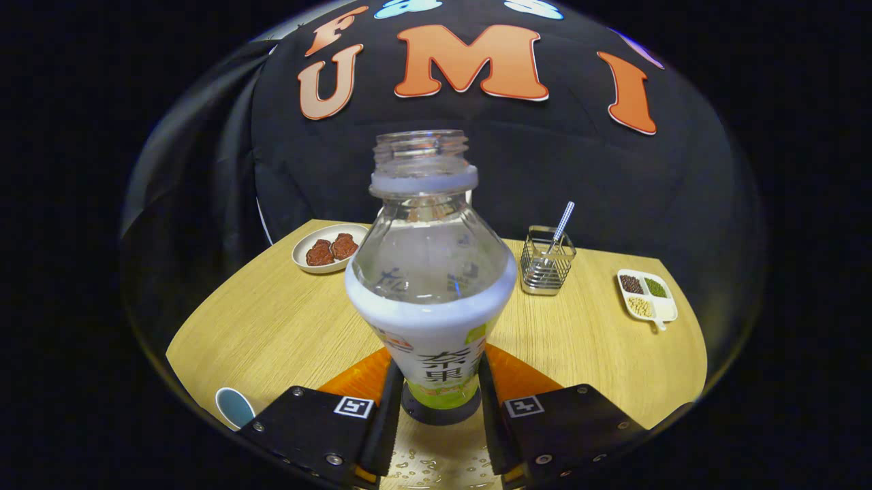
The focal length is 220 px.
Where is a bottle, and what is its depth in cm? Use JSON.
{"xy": [431, 271], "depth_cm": 6.5}
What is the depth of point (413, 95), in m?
0.409
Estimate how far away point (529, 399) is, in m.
0.068
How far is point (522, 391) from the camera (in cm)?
8.0
